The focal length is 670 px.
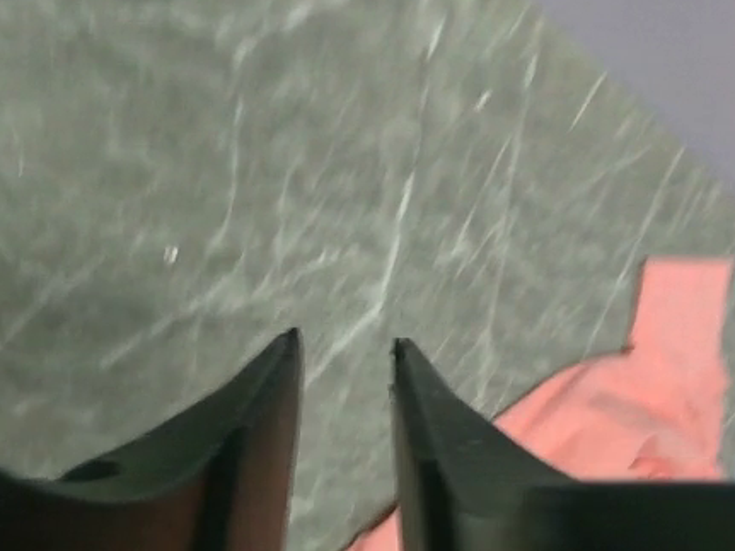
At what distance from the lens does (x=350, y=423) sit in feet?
1.449

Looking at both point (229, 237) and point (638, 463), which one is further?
point (638, 463)

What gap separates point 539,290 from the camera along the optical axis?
54.7 cm

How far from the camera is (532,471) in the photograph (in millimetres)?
79

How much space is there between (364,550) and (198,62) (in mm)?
333

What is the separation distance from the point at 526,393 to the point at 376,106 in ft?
0.894

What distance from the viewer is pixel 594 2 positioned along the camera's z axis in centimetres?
48.1

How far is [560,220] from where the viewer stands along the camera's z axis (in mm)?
552

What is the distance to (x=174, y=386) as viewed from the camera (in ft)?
1.195

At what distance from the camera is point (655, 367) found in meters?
0.671

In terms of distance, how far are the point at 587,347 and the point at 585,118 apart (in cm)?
20.0

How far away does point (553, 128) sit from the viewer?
0.534 meters

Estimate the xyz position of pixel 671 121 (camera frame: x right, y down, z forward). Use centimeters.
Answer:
(28.4, -14.3, 61.7)

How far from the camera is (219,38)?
1.171ft

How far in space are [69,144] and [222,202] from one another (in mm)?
84

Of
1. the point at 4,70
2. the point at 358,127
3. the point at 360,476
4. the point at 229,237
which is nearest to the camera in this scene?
the point at 4,70

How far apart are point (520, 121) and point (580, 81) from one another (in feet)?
0.273

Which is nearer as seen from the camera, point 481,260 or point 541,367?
point 481,260

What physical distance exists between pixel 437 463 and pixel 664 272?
2.127 feet

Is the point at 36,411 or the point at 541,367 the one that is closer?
the point at 36,411

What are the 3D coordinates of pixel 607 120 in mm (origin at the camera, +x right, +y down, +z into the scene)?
(210, -135, 577)

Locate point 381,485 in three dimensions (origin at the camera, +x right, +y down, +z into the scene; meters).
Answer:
(0.010, 0.146, 0.465)

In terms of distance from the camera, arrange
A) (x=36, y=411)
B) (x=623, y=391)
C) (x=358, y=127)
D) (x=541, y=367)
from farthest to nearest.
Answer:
(x=623, y=391), (x=541, y=367), (x=358, y=127), (x=36, y=411)
